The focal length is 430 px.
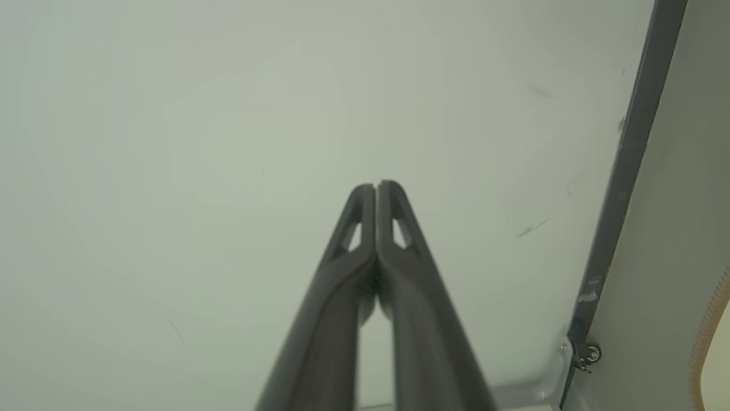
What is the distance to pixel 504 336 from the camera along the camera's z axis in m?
0.969

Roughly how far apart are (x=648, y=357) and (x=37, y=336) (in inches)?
40.91

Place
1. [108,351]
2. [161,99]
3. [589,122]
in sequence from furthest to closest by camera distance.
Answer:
[108,351], [589,122], [161,99]

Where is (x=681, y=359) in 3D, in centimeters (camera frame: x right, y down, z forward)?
(46.7, 22.7, 63.9)

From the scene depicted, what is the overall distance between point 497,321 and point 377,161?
19.80 inches

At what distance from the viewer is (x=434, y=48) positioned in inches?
21.51

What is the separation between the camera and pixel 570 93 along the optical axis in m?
0.616

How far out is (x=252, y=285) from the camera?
75.6 centimetres

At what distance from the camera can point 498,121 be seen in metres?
0.629

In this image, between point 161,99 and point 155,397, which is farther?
point 155,397

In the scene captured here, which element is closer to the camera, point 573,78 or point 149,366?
point 573,78

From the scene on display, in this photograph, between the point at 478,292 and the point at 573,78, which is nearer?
the point at 573,78

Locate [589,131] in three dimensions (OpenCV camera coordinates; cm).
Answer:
(35.1, -11.7, 66.3)

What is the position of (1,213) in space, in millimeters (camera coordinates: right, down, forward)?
(-510, 12, 578)

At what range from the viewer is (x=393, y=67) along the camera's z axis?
0.554 meters

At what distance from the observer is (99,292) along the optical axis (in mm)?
703

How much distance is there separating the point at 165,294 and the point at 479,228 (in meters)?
0.553

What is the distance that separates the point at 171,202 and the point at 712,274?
0.745m

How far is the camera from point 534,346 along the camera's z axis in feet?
3.313

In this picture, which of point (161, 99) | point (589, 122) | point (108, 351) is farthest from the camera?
point (108, 351)

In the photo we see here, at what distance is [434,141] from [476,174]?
0.102m

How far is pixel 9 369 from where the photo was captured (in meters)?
0.766

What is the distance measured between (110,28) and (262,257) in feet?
1.310
